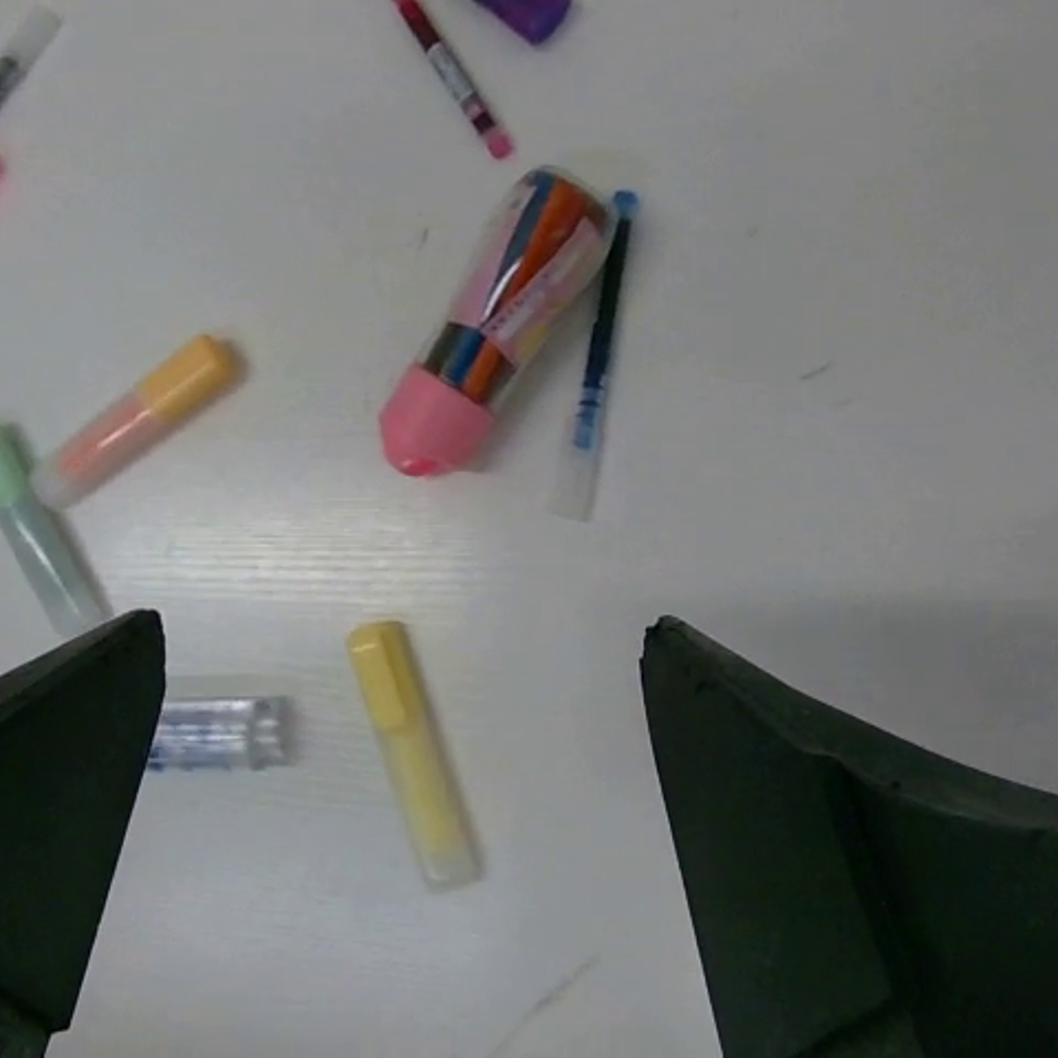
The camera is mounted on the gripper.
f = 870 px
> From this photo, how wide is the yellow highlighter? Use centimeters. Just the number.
3
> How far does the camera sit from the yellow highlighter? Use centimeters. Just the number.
37
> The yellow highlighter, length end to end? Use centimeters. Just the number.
12
